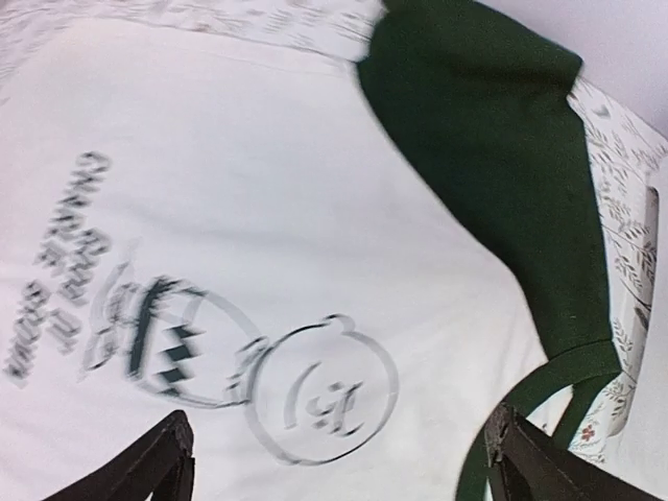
[INFO] end effector tip to the green cloth located at (464, 88) distance (millimetres): 263
